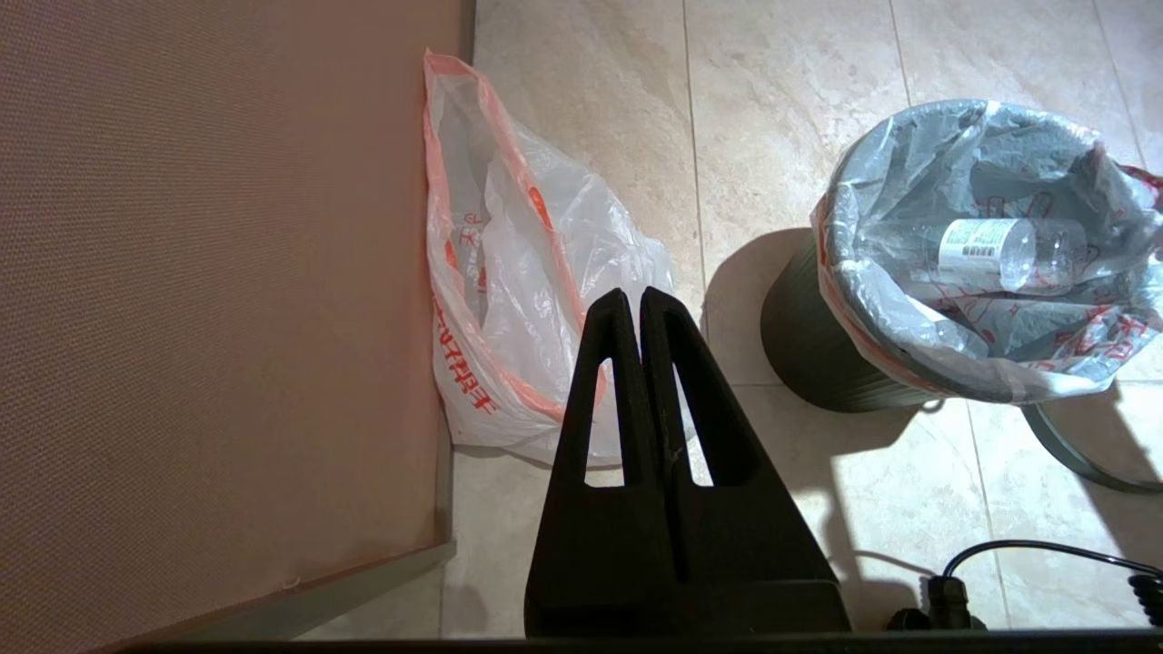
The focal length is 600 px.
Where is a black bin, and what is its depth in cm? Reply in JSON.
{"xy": [818, 354], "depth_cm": 58.4}
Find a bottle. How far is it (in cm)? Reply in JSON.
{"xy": [991, 249], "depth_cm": 50.2}
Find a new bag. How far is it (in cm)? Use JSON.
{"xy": [527, 272], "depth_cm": 58.1}
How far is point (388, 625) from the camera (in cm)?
63.1
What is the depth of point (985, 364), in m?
0.42
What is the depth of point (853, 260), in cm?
43.9
